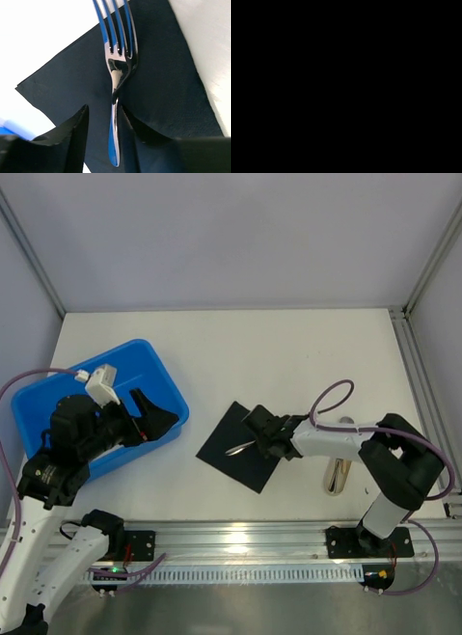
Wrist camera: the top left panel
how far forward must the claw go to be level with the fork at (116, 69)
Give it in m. 0.009 m
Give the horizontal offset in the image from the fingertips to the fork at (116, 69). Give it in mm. right 10 mm
